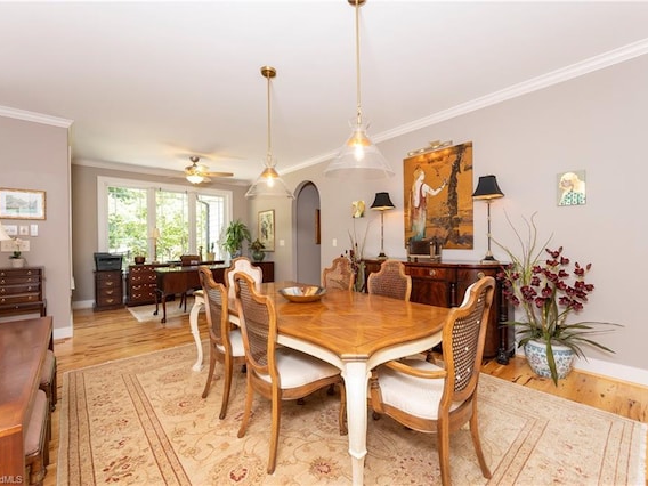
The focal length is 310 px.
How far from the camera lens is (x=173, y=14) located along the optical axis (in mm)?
2089

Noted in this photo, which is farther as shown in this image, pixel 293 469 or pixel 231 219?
pixel 231 219

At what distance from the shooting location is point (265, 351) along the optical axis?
1.72 metres

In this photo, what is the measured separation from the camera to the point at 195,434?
76.7 inches

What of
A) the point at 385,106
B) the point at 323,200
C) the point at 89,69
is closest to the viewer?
the point at 89,69

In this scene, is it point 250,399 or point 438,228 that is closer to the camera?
point 250,399

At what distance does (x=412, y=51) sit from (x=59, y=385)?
3.89m

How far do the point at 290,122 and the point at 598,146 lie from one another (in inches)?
123

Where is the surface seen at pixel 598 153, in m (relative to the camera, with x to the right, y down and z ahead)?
(2.29, -0.75, 2.50)

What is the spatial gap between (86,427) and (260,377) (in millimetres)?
1239

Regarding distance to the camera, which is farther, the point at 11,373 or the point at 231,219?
the point at 231,219

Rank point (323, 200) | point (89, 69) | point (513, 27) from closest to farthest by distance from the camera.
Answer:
point (513, 27) → point (89, 69) → point (323, 200)

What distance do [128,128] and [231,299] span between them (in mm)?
3197

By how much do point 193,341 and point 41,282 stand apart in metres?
1.77

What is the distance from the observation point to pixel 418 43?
233cm

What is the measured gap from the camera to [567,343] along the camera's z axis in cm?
257

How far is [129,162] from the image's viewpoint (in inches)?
233

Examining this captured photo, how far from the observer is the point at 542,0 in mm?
1892

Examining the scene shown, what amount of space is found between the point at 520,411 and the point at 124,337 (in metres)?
4.22

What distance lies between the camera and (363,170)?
2371 mm

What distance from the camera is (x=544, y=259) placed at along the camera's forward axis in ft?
9.18

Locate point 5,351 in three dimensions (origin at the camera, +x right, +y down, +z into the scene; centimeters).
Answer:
(-150, 51, 156)

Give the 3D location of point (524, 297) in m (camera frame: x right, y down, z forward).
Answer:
(1.76, 0.48, 2.66)
